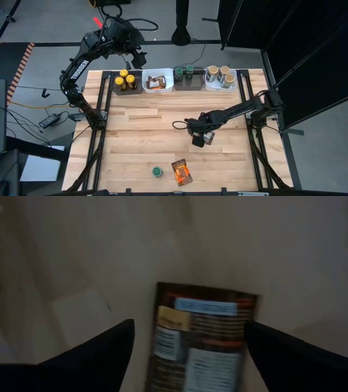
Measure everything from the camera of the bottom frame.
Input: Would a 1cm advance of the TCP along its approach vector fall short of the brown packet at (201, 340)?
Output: yes
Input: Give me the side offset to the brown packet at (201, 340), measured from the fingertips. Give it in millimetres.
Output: right: 10mm
